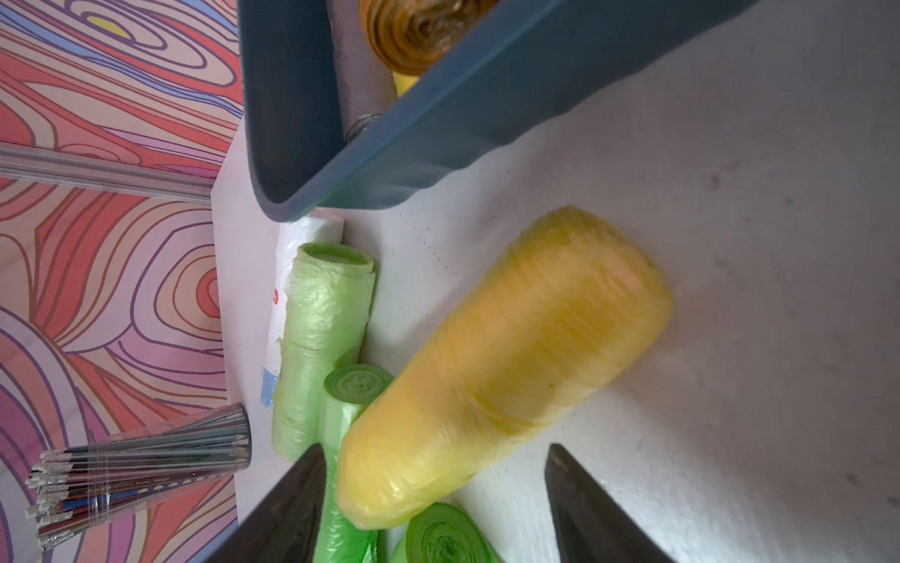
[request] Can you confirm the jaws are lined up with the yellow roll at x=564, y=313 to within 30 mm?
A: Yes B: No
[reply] B
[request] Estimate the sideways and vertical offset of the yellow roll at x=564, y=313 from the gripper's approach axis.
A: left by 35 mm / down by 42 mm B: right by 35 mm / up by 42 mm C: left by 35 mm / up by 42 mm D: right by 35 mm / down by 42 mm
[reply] B
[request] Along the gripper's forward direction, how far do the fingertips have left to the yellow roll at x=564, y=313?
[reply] 11 mm
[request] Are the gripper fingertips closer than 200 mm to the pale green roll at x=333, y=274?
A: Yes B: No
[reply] A
